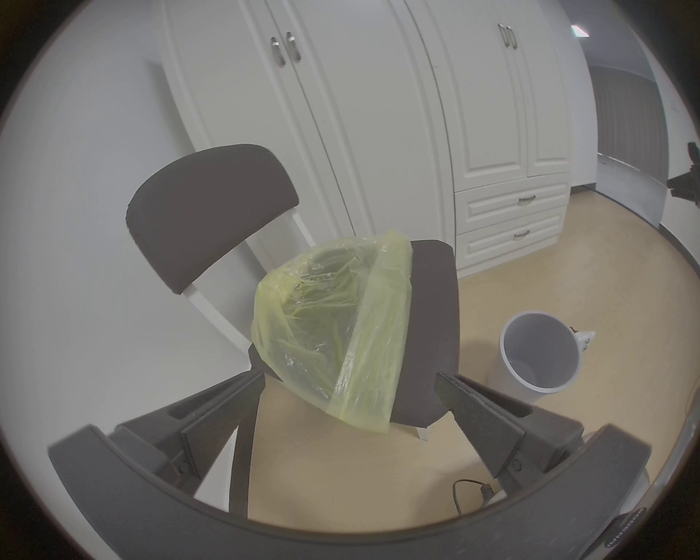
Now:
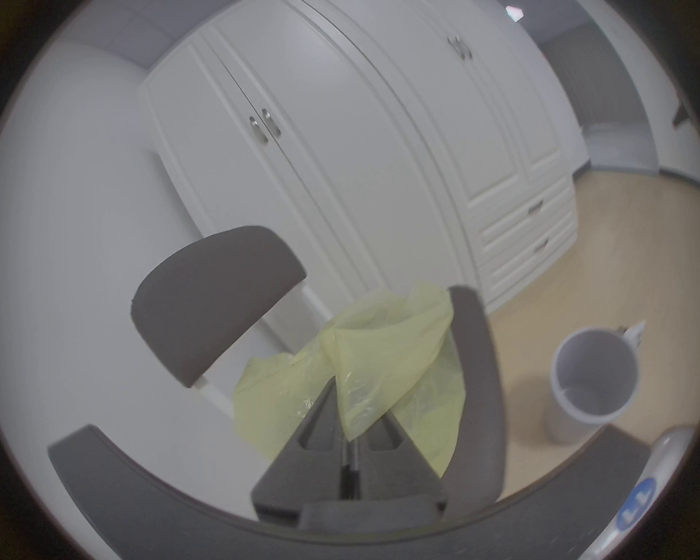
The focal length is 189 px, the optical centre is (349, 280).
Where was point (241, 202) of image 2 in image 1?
[243, 120]
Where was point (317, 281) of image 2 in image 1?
[306, 210]
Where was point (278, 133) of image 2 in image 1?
[297, 59]
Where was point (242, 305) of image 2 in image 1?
[237, 219]
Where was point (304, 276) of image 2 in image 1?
[296, 203]
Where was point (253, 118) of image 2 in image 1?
[275, 39]
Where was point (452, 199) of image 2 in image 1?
[452, 165]
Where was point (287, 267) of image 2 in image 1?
[282, 191]
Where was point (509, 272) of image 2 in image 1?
[484, 248]
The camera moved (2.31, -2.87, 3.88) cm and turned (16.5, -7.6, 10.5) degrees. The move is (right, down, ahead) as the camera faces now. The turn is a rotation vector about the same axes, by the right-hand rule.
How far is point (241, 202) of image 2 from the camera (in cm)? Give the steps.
Match in image 1: (243, 120)
Lens distortion: too large to triangulate
Estimated depth ~ 53.0 cm
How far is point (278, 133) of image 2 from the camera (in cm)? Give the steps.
Match in image 1: (297, 59)
Lens distortion: too large to triangulate
Estimated depth ~ 46.3 cm
